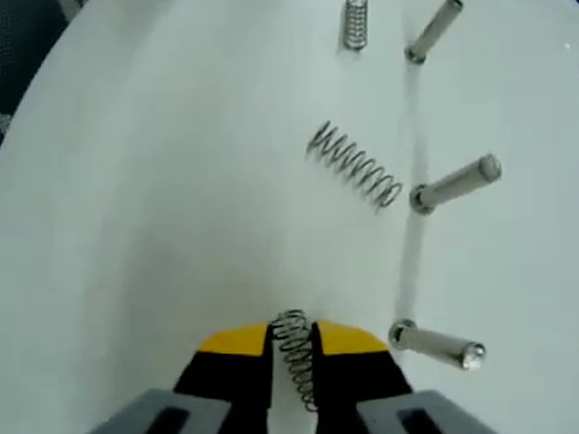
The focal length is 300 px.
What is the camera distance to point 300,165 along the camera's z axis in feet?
0.488

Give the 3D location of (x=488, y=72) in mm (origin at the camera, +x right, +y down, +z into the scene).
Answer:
(169, -117, 187)

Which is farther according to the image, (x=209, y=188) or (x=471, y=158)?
(x=471, y=158)

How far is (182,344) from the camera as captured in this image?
126 mm

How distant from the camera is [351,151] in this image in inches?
6.07

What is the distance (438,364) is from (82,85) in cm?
27.2

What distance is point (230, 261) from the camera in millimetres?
136

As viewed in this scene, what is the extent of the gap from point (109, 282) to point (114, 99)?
0.334 ft

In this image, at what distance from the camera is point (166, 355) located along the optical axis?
4.88 inches

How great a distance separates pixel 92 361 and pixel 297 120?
0.172 metres

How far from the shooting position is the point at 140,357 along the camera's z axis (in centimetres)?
12.1

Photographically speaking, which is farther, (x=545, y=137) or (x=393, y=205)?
(x=545, y=137)

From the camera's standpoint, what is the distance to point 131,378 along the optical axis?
11.8cm

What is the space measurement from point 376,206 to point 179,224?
0.100 metres

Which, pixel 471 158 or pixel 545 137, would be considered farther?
pixel 545 137

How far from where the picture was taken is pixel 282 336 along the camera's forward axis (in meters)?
0.133

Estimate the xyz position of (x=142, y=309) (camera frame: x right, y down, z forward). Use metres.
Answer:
(-0.070, 0.046, 0.126)
